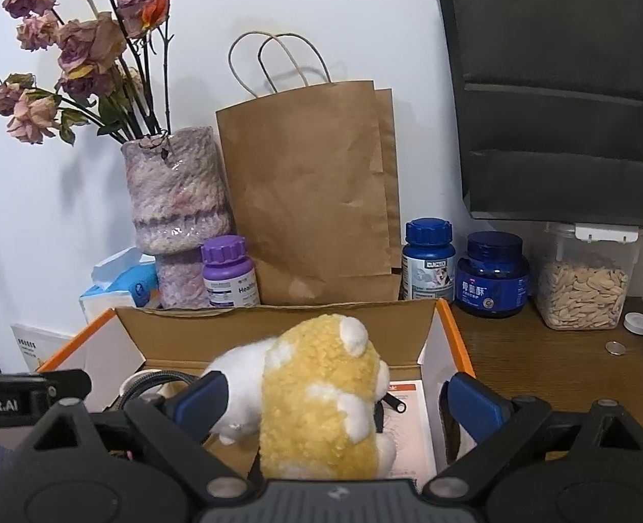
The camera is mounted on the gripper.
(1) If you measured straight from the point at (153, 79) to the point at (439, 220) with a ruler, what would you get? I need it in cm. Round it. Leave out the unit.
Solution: 45
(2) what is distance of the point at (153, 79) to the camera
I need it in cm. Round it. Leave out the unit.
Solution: 47
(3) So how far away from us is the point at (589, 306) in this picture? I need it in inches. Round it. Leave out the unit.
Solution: 13
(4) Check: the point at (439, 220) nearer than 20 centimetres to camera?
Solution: no
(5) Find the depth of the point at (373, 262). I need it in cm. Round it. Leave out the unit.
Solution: 42
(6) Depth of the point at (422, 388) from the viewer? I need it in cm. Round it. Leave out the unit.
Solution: 27
